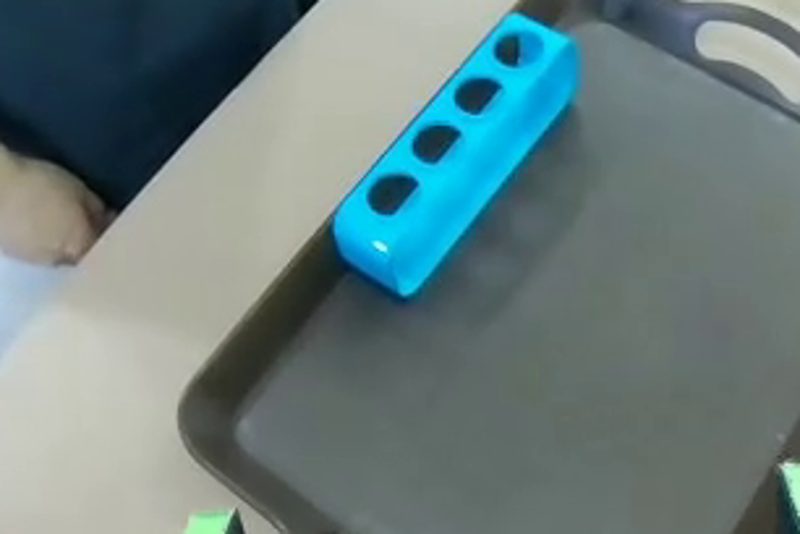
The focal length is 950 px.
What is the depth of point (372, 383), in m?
0.501
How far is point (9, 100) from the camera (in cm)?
63.0
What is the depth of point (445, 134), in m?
0.509
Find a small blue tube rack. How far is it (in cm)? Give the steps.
Location: (456, 147)
Endpoints: (360, 271), (559, 32)
Span in pixels = sqrt((559 - 360)**2 + (271 - 32)**2) = 311 px
True span ~ 17.4 cm
Distance from the camera = focal length * true span / span in pixels = 950 * 17.4 / 311 = 53.2 cm
